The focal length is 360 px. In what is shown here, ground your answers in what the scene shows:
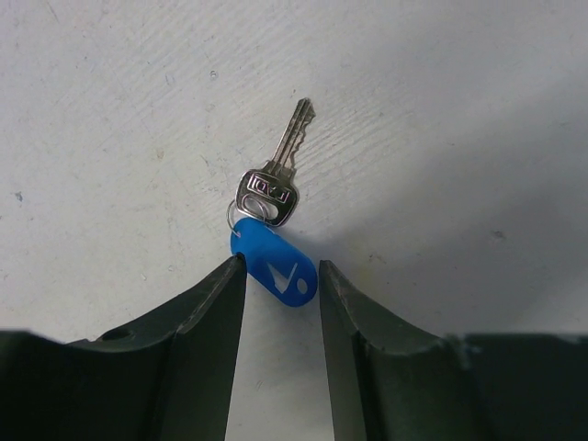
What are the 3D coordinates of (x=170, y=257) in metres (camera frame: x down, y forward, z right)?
(0.016, 0.173, -0.058)

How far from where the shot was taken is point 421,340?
0.069 m

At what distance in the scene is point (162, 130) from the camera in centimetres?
16.3

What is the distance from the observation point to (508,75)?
12.2 cm

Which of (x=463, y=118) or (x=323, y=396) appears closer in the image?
(x=463, y=118)

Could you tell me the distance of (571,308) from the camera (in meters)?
0.128

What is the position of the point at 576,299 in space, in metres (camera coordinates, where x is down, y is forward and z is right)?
(0.027, 0.127, 0.101)

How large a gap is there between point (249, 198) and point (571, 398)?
13.5cm

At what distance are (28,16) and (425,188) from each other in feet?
0.665

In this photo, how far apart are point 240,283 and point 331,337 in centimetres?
5.3

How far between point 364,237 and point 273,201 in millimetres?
40

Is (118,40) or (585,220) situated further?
(118,40)

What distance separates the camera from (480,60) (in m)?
0.124

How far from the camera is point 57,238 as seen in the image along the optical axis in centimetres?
19.1

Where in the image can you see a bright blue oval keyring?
[286,274]

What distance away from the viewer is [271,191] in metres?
0.151

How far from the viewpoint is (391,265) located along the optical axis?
14.4cm
